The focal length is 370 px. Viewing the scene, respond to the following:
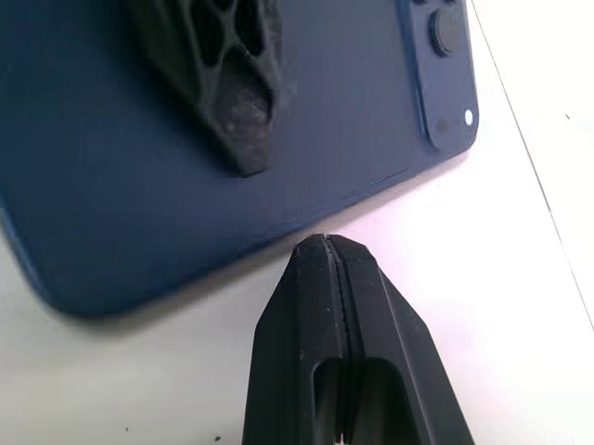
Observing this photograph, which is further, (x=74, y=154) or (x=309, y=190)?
(x=309, y=190)

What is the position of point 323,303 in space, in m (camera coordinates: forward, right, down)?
(0.066, 0.006, 0.015)

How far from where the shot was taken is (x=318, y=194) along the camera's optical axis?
0.109 m

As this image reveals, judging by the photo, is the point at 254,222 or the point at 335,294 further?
the point at 254,222

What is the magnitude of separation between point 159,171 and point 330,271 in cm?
4.4

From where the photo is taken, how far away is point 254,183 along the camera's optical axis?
3.75 inches

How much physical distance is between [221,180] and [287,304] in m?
0.038

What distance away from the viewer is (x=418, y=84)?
140 millimetres

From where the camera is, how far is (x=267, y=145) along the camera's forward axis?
0.303ft

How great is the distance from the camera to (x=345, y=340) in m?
0.060

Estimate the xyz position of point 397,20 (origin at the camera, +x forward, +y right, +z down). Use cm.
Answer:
(13.0, 3.8, -7.2)

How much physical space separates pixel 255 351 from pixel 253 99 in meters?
0.054

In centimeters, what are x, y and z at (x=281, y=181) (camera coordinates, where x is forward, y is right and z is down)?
(10.0, -0.3, -1.1)

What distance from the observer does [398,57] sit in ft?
0.433

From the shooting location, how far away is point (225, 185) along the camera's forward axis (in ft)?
0.300

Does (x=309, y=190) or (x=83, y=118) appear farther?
(x=309, y=190)

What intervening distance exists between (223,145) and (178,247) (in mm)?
26

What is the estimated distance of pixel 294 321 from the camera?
0.210 feet

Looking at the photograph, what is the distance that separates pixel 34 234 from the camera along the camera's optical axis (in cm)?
7.2
